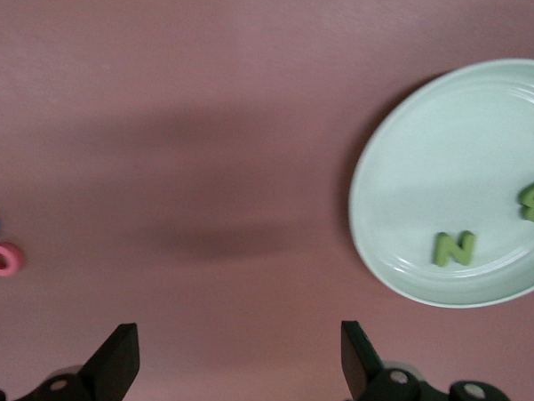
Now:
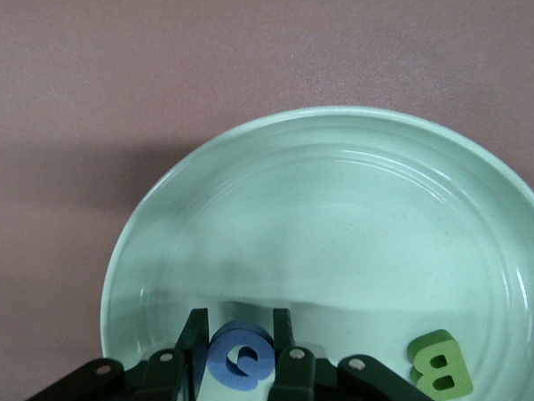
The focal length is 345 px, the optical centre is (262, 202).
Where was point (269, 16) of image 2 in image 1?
[419, 13]
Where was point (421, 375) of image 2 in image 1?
[529, 208]
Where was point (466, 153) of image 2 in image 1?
out of view
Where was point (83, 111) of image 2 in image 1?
[307, 96]
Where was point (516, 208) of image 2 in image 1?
out of view
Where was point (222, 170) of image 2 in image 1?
[405, 113]
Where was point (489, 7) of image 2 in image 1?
out of view
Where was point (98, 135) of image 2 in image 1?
[318, 108]
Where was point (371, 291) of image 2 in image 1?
[493, 166]
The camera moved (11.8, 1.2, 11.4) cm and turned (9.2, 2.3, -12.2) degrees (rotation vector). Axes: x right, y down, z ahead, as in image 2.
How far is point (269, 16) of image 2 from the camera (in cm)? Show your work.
Match in image 1: (419, 13)
Lens distortion: small
Corrected for the turn = (419, 13) rotated by (-9.2, -2.3, 12.2) degrees = (421, 114)
Shift in x = 421 - 269 = 152 px
Pixels from centre = 421 - 262 = 159 px
Depth = (focal length × move right - pixels from centre × move ahead) / shift = (345 × 11.8 - 159 × 11.4) / 152 = (4071 - 1812.6) / 152 = 2258.4 / 152 = 14.9 cm
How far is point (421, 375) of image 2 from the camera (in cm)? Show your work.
Match in image 1: (529, 208)
Lens distortion: small
Corrected for the turn = (529, 208) rotated by (-9.2, -2.3, 12.2) degrees = (502, 318)
Shift in x = 502 - 421 = 81 px
Pixels from centre = 502 - 262 = 240 px
Depth = (focal length × move right - pixels from centre × move ahead) / shift = (345 × 11.8 - 240 × 11.4) / 81 = (4071 - 2736) / 81 = 1335 / 81 = 16.5 cm
